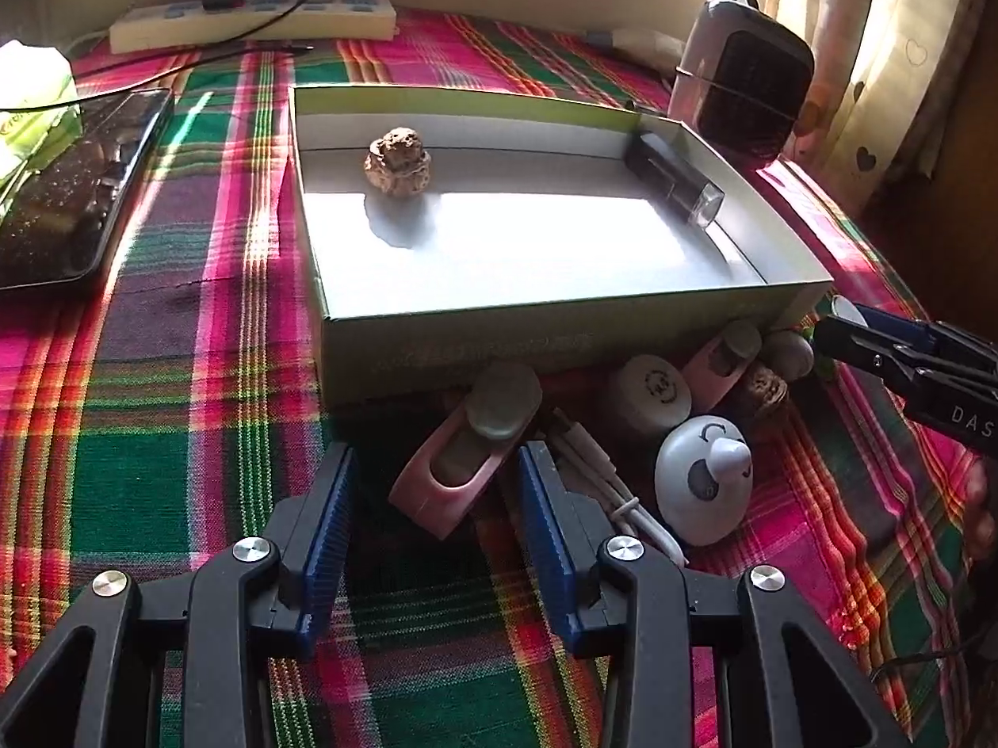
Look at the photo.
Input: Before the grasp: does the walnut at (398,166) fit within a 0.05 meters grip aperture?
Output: yes
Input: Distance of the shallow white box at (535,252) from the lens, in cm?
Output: 20.0 centimeters
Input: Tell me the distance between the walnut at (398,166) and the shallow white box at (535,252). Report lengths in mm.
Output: 67 millimeters
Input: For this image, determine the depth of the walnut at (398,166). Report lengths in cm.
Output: 18.9 centimeters
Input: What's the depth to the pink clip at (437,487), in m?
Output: 0.109 meters
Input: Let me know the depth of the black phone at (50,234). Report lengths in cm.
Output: 14.7 centimeters
